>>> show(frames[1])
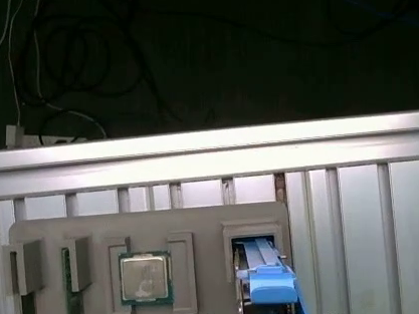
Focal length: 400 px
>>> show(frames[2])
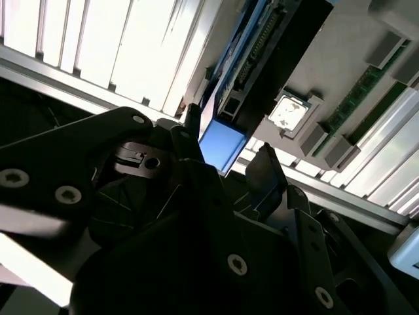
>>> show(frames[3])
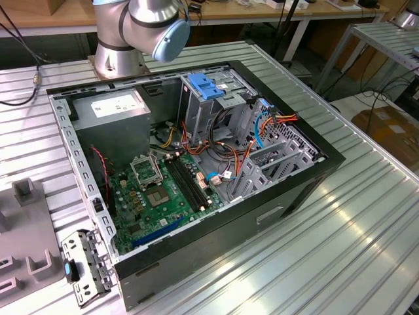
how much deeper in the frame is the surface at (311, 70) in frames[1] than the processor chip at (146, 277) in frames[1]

33.4 inches

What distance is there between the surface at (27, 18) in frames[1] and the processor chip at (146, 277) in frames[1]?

45.4 inches

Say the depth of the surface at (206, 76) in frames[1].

45.3 inches

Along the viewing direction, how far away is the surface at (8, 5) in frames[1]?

48.1 inches

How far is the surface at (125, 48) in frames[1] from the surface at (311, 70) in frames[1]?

21.1 inches

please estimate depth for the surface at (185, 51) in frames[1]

45.7 inches

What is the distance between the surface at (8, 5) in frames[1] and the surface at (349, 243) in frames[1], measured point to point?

49.5 inches

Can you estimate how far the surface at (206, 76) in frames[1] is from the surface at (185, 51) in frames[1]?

3.7 inches

